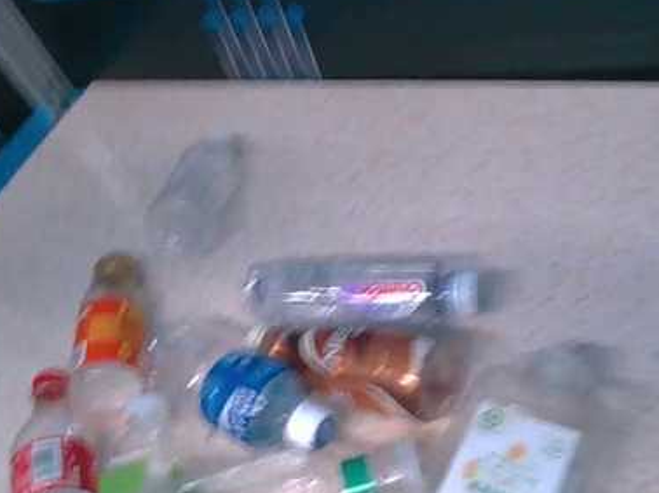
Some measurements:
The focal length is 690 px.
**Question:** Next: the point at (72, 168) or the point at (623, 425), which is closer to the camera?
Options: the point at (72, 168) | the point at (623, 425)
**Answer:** the point at (623, 425)

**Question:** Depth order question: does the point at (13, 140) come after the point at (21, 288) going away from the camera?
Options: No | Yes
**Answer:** Yes

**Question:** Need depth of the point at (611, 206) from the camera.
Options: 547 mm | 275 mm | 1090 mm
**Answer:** 547 mm

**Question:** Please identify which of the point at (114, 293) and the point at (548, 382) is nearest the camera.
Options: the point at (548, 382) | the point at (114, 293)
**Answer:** the point at (548, 382)

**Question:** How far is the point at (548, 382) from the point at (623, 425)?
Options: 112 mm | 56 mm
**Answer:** 56 mm

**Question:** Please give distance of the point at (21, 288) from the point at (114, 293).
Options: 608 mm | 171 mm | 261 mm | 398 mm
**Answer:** 171 mm

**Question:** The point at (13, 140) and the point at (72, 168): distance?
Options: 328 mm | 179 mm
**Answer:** 179 mm

